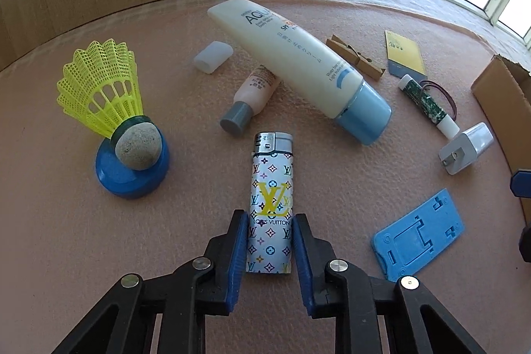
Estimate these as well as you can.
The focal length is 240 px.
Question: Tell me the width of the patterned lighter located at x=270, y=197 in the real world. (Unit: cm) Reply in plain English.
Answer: The patterned lighter located at x=270, y=197 measures 2 cm across.

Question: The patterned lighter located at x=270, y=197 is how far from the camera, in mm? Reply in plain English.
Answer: In camera coordinates, the patterned lighter located at x=270, y=197 has a depth of 124 mm.

